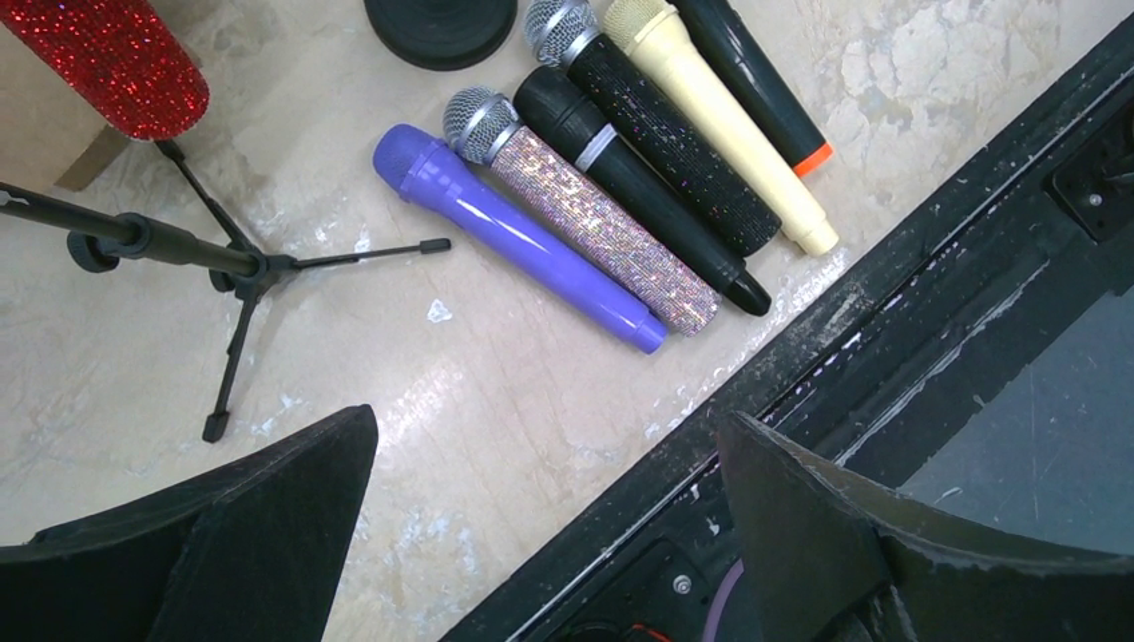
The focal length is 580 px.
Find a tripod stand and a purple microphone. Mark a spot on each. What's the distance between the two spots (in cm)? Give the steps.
Tripod stand: pixel (107, 240), depth ~ 24.9 cm
Purple microphone: pixel (423, 170), depth ~ 37.5 cm
Difference across the image ~ 12.3 cm
Depth difference = 37.5 - 24.9 = 12.6 cm
Straight-line distance = sqrt(difference across the image**2 + depth difference**2) = sqrt(12.3**2 + 12.6**2) = 17.6 cm
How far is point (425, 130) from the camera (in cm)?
41.9
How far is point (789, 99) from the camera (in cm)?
41.2
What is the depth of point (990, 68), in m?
0.46
